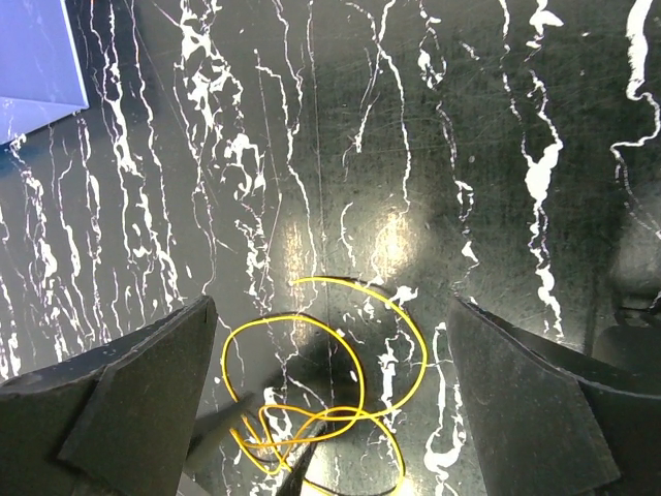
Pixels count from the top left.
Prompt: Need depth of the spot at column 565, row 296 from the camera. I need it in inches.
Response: It's about 8 in away.

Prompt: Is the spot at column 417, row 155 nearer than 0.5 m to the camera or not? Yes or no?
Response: Yes.

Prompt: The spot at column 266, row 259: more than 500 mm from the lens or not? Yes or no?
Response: No.

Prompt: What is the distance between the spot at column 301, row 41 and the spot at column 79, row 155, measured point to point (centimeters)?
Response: Roughly 26 cm.

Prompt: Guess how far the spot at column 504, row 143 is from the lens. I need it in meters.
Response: It's 0.20 m away.

